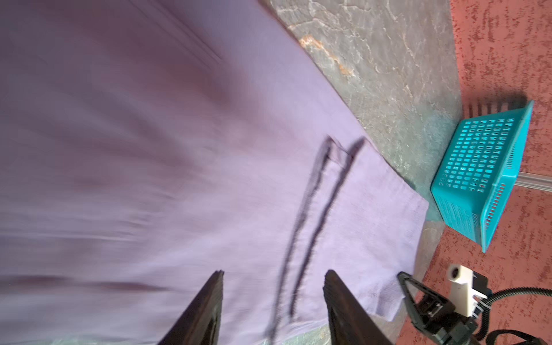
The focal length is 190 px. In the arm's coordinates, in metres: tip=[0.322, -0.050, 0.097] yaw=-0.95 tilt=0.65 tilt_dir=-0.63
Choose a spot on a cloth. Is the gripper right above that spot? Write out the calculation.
Cloth: at (177, 124)
Spot straight below the gripper: (216, 214)
Gap right in the picture ≈ -0.020 m
Gap up in the picture ≈ 0.068 m
Picture right, in the arm's axes = (cos(yaw), sin(yaw)) = (cos(-0.95), sin(-0.95)) = (0.582, -0.813)
Picture up, in the arm's axes = (-sin(yaw), cos(yaw)) = (0.813, 0.582)
Move = gap right * picture right + gap up * picture up = -0.020 * (0.582, -0.813) + 0.068 * (0.813, 0.582) = (0.044, 0.056) m
Target = tip + move = (0.322, -0.050) + (0.044, 0.056) = (0.366, 0.006) m
Length of the move = sqrt(0.044^2 + 0.056^2) = 0.071 m
Lined up (within 0.02 m)? 0.071 >= 0.02, so no
